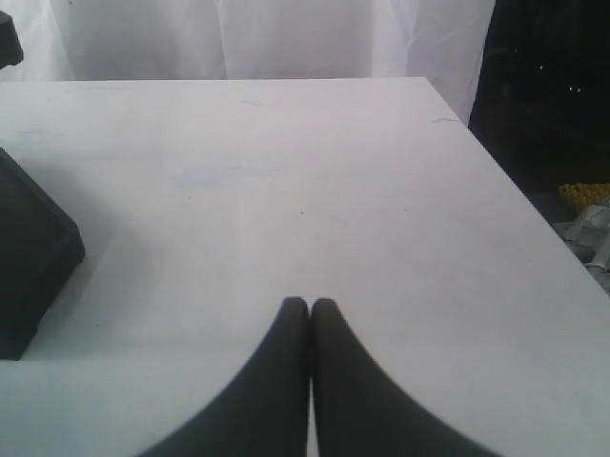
From where the picture was taken, the surface at (300, 403) is about 7 cm away.
The camera is separated from the surface at (442, 294) by 33 cm.
For the surface at (320, 287) versus the surface at (159, 186), closer to the camera is the surface at (320, 287).
The distance between the camera and the surface at (56, 47) comes out to 64 cm.
When the surface at (143, 245) and the surface at (444, 326) are compared by distance to the camera, the closer is the surface at (444, 326).
